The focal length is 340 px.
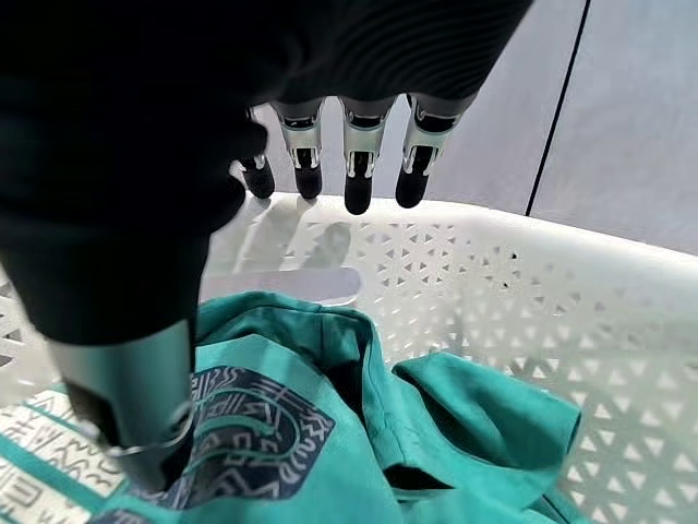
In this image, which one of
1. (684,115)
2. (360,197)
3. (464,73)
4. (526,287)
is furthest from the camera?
(684,115)

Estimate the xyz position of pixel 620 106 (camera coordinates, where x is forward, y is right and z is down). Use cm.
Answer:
(39.3, 33.0, -19.6)

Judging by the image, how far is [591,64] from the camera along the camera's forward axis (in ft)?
1.354

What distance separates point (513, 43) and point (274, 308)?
0.550 meters

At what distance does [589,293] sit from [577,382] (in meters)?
0.047

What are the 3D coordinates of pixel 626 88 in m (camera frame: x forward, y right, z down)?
(0.387, 0.333, -0.214)

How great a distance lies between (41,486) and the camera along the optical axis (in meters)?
0.083

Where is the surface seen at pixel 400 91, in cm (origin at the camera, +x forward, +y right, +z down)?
(8.8, 1.8, -4.8)

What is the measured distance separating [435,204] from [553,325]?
0.095 meters

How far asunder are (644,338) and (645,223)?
32.7cm

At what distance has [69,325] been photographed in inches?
2.11

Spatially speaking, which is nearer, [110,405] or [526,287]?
[110,405]

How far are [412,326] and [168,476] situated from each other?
0.636ft

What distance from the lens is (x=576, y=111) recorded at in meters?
0.428

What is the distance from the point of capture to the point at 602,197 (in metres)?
0.410

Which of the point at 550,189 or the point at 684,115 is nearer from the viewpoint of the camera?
the point at 684,115

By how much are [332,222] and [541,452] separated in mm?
147

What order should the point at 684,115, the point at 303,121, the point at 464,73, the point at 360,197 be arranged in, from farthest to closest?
the point at 684,115 > the point at 360,197 > the point at 303,121 > the point at 464,73

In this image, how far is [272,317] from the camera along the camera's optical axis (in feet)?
0.519

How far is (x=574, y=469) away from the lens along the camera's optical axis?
0.170 metres

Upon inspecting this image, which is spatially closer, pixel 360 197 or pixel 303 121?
pixel 303 121

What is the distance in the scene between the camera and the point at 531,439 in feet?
0.504

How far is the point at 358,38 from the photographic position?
0.227ft
